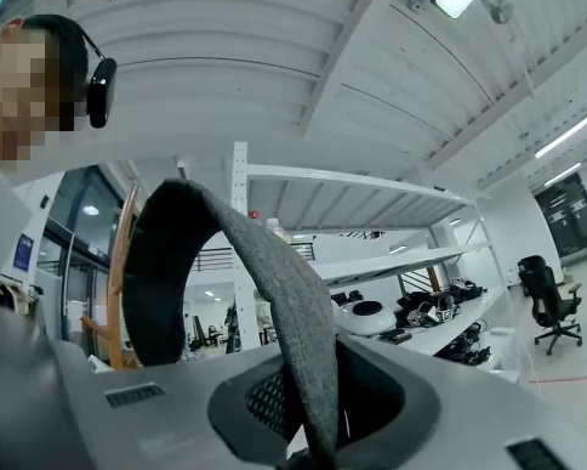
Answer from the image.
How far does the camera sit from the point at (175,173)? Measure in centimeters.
roughly 446.4 centimeters
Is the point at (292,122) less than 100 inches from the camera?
yes
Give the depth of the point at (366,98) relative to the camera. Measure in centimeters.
roughly 136.2 centimeters
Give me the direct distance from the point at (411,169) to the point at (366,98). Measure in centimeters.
roughly 142.1 centimeters
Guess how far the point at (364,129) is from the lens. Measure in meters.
roughly 1.690 meters
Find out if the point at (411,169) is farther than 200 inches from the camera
no
